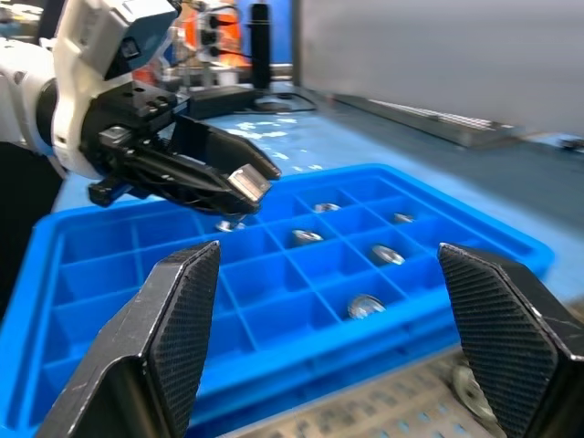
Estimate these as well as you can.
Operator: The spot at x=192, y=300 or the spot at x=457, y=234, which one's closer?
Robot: The spot at x=192, y=300.
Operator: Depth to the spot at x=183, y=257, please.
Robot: 8.6 cm.
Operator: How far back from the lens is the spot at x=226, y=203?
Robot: 21.2 cm.
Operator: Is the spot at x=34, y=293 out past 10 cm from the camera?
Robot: Yep.
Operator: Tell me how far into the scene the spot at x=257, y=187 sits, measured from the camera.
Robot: 21.7 cm.
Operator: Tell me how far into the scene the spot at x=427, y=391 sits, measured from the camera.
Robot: 20.9 cm.
